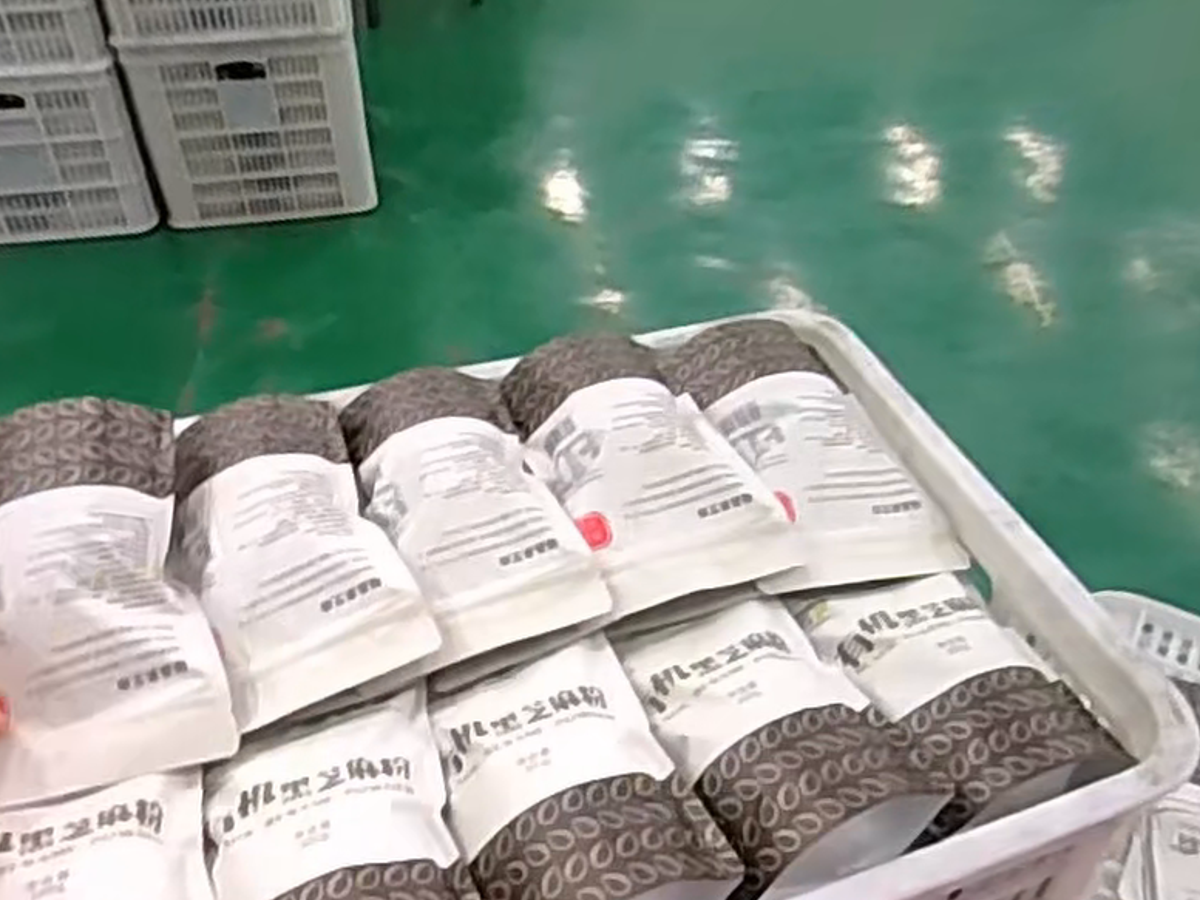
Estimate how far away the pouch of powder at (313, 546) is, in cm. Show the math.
Opposite edges: (227, 405), (347, 696)
Actual size ≈ 16.7 cm
Size in pixels = √((347 - 227)² + (696 - 405)²) = 315 px
Focal length ≈ 1090 px
Distance = focal length × actual size / size in pixels = 1090 × 16.7 / 315 = 57.8 cm
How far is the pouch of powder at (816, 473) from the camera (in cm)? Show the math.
Opposite edges: (750, 318), (871, 584)
Actual size ≈ 18.1 cm
Size in pixels = √((871 - 750)² + (584 - 318)²) = 292 px
Distance = focal length × actual size / size in pixels = 1090 × 18.1 / 292 = 67.6 cm
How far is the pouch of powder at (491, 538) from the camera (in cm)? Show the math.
Opposite edges: (408, 371), (532, 643)
Actual size ≈ 16.7 cm
Size in pixels = √((532 - 408)² + (643 - 371)²) = 299 px
Distance = focal length × actual size / size in pixels = 1090 × 16.7 / 299 = 60.9 cm
